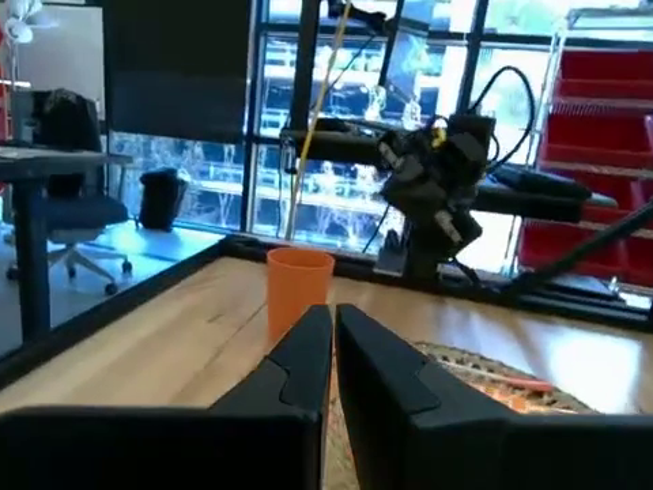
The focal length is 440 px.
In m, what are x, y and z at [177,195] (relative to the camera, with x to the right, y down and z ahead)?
(-1.323, -0.440, 3.821)

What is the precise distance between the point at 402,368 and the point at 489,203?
3.826 feet

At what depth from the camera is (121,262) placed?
3119 millimetres

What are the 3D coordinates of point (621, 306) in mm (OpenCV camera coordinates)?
(490, 104, 767)

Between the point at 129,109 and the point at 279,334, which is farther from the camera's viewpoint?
the point at 129,109

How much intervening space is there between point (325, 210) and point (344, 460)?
3.14 meters

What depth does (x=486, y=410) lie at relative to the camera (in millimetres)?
58

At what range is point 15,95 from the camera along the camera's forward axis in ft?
8.16

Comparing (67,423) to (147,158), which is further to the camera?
(147,158)

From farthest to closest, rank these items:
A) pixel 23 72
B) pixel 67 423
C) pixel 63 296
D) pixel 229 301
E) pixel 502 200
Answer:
pixel 23 72, pixel 63 296, pixel 502 200, pixel 229 301, pixel 67 423

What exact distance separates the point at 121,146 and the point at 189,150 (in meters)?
0.65

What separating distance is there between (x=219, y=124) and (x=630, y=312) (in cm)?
321.2

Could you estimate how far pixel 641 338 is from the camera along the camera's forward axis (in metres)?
0.69

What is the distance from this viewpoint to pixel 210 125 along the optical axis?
347.3cm

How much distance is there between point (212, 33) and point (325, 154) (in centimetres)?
271.4

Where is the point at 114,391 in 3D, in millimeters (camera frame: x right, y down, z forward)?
(-193, 134, 386)

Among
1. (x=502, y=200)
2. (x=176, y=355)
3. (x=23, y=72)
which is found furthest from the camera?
(x=23, y=72)

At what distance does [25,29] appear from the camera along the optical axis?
2.99 m

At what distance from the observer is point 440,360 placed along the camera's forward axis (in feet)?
1.67

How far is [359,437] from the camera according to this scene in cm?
9.0

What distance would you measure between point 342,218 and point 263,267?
2679 millimetres

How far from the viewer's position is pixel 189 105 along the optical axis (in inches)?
135.73

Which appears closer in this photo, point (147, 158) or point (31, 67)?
point (31, 67)
